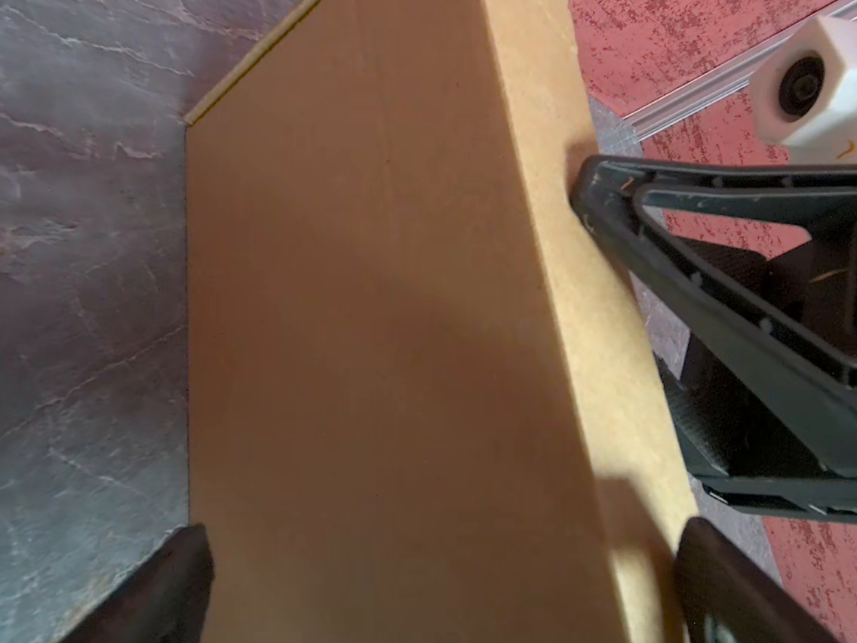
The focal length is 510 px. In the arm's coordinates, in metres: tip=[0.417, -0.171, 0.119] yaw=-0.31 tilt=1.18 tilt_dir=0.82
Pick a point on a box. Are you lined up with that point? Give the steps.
Box: pixel (439, 481)
Where the gripper would land if lowered vertically: (179, 567)
Gap right in the image ≈ 0.007 m
Gap up in the image ≈ 0.013 m
Image right, in the arm's axes = (cos(yaw), sin(yaw)) = (cos(-0.31), sin(-0.31)) = (0.952, -0.305)
Image up, in the arm's axes = (-sin(yaw), cos(yaw)) = (0.305, 0.952)
Move = gap right * image right + gap up * image up = 0.007 * (0.952, -0.305) + 0.013 * (0.305, 0.952) = (0.011, 0.010) m
New position = tip + move = (0.417, -0.171) + (0.011, 0.010) = (0.428, -0.161) m
Distance to move = sqrt(0.011^2 + 0.010^2) = 0.015 m
Lined up (within 0.02 m)? 0.015 < 0.02, so yes
